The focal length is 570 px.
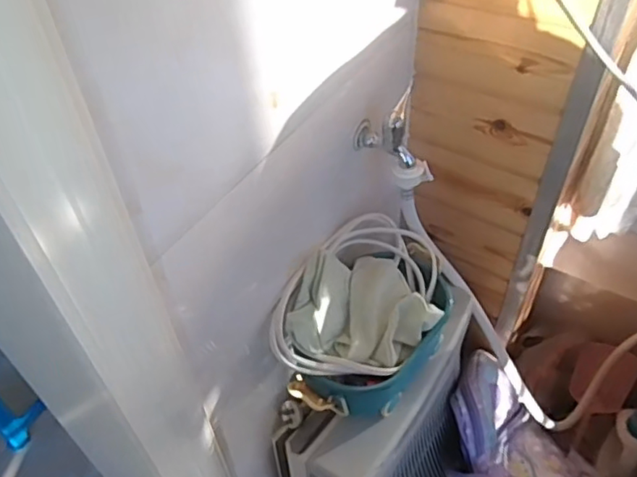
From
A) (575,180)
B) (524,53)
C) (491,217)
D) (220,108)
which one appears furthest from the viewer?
(575,180)

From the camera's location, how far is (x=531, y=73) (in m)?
0.73

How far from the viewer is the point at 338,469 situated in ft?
2.43

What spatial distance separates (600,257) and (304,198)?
2.172ft

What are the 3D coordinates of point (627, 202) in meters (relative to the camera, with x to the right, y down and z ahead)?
(0.519, -0.061, 0.993)

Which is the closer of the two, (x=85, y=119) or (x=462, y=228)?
(x=85, y=119)

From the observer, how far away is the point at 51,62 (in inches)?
12.53

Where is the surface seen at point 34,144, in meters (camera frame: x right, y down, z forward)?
(-0.167, -0.055, 0.329)

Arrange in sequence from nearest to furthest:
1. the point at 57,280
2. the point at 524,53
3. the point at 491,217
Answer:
1. the point at 57,280
2. the point at 524,53
3. the point at 491,217

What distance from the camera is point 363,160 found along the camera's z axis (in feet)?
2.83

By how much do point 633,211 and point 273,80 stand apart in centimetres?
75.3

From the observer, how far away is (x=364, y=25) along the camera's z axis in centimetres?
65.6

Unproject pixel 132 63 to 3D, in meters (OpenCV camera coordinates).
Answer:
(-0.124, -0.117, 0.377)

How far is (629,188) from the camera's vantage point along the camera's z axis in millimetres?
970

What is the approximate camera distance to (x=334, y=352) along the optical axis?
2.468ft

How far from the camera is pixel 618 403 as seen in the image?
1.29 meters

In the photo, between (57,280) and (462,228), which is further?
(462,228)

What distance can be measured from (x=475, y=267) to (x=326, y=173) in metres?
0.34

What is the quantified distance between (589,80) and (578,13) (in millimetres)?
89

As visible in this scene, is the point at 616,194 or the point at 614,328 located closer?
the point at 616,194

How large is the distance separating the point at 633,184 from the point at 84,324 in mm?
890

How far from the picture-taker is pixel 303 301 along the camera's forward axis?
2.434 feet

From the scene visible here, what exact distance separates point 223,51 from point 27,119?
0.595ft
